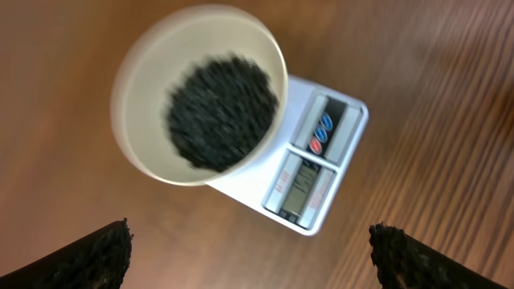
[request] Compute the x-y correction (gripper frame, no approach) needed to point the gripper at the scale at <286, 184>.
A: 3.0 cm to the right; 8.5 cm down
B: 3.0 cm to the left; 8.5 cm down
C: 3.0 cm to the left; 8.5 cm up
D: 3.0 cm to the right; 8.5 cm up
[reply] A: 3.0 cm to the right; 8.5 cm down
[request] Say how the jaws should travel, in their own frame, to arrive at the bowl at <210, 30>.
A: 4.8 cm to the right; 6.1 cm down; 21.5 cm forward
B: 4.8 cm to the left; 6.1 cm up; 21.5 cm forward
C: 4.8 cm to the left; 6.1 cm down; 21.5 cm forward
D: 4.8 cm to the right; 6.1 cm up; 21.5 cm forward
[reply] B: 4.8 cm to the left; 6.1 cm up; 21.5 cm forward
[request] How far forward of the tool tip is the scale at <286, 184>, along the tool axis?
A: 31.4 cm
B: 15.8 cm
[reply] B: 15.8 cm
